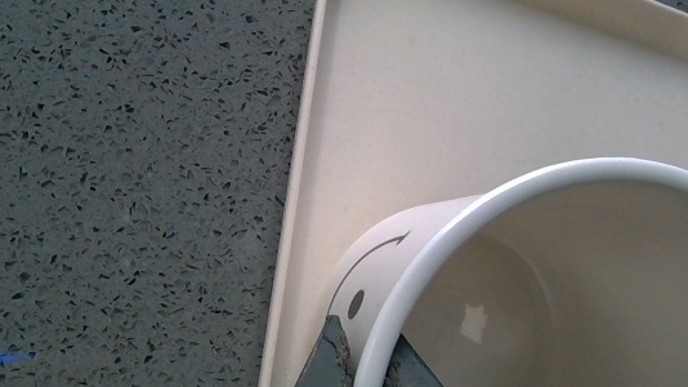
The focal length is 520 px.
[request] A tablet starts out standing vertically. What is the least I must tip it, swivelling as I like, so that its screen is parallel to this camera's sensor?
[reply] 67°
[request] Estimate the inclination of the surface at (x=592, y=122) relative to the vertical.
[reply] 89°
